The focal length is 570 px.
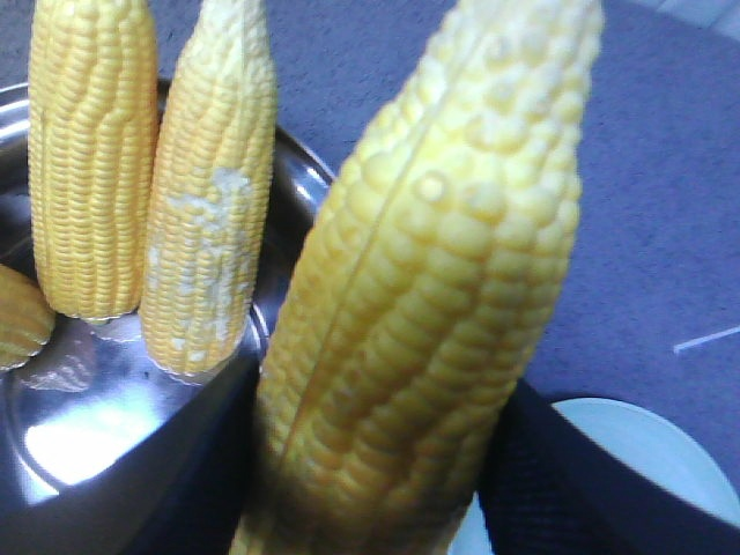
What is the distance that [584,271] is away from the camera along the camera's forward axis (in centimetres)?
43.1

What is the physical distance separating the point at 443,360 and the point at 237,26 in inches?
6.51

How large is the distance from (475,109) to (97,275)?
23.2 cm

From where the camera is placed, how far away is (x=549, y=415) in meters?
0.10

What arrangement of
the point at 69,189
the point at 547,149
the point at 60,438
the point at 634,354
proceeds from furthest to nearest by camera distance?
the point at 634,354 > the point at 60,438 > the point at 69,189 > the point at 547,149

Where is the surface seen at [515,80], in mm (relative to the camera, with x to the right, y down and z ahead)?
(19, -23, 76)

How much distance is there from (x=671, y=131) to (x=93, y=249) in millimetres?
451

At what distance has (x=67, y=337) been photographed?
309 mm

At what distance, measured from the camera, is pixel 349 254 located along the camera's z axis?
0.283 feet

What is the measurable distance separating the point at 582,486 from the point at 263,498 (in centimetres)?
5.9

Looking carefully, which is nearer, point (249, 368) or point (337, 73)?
point (249, 368)

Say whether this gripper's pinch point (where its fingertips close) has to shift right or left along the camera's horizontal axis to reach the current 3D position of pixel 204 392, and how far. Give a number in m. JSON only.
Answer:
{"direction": "left", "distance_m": 0.029}

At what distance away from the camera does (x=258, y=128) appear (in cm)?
21.9

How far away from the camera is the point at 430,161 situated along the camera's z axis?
0.257 ft

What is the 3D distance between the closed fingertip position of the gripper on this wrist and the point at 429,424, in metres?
0.03

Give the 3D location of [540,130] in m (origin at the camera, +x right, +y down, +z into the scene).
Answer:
(0.023, -0.017, 0.077)

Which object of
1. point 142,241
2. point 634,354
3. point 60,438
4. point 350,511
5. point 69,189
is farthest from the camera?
point 634,354

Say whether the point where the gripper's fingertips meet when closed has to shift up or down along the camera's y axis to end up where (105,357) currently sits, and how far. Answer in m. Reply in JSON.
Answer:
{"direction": "down", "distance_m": 0.024}

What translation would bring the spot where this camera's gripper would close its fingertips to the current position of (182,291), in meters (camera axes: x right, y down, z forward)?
(-0.084, -0.015, 0.136)

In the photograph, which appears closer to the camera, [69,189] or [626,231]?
[69,189]

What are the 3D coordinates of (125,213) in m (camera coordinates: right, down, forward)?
(-0.102, -0.019, 0.241)

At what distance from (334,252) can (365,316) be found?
0.44 inches

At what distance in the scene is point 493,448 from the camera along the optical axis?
0.331ft

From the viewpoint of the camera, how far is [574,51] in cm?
7.6

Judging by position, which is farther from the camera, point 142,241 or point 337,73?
point 337,73

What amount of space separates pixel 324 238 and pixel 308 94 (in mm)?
365

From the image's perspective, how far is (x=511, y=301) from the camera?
0.08 m
